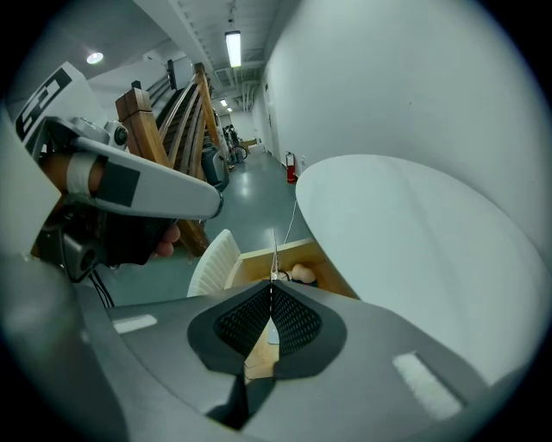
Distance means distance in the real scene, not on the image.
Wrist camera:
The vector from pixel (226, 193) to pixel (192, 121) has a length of 115 cm.
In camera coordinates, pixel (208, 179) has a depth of 185 cm.
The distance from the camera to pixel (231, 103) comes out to 338 cm.
